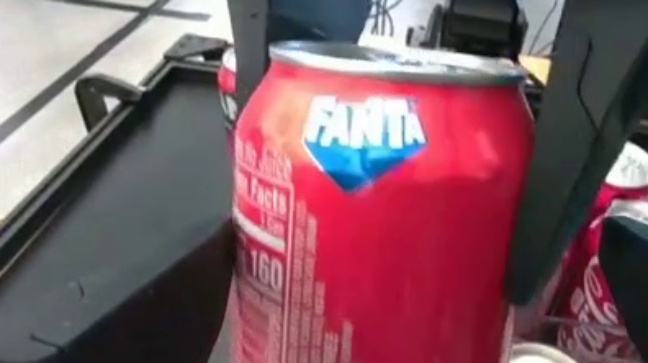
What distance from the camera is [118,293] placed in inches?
2.93

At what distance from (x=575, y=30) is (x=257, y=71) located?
0.07m

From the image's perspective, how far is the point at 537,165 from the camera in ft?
0.29

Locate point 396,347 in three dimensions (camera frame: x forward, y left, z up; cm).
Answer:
(9.0, -1.2, -2.8)

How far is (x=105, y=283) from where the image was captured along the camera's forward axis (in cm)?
7.7

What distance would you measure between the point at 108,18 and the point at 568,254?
2.60 m

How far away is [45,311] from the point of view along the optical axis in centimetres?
7.0

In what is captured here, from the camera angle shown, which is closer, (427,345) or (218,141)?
(427,345)

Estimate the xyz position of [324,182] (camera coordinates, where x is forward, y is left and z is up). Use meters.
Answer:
(0.084, 0.000, 0.000)

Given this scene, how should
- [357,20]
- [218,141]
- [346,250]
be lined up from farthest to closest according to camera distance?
1. [218,141]
2. [357,20]
3. [346,250]

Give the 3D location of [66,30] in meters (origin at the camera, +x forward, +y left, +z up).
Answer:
(2.438, 1.139, 0.677)

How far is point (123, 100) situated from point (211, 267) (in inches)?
22.19

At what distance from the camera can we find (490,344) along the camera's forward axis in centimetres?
9.7

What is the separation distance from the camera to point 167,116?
2.022 ft

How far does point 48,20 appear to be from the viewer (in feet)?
8.20

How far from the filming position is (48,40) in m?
2.37

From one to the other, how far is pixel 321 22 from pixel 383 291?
0.08 metres

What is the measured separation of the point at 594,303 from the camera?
327mm

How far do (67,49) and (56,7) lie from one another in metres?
0.45

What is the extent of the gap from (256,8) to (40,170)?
1.85 meters

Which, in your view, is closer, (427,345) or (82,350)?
(82,350)

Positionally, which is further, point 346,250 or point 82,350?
point 346,250

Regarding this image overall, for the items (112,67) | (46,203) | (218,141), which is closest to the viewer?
(46,203)
